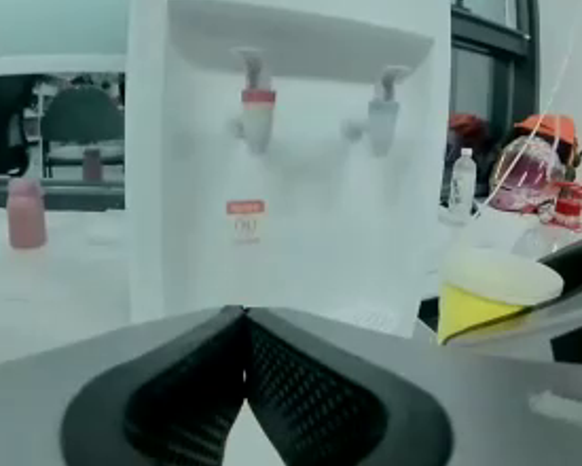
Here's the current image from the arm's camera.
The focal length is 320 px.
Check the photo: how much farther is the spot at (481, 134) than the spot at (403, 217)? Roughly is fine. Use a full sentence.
Compared with the spot at (403, 217), the spot at (481, 134) is farther from the lens by 41 in.

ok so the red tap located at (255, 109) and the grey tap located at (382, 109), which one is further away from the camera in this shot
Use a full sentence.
Checking the red tap located at (255, 109) against the grey tap located at (382, 109), the farther from the camera turns out to be the grey tap.

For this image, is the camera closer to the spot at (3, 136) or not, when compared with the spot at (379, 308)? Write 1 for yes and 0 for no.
0

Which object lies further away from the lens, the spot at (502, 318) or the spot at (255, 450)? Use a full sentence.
Depth comparison of the spot at (502, 318) and the spot at (255, 450): the farther is the spot at (255, 450).

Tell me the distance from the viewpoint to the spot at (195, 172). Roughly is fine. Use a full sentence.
The depth of the spot at (195, 172) is 10 in.

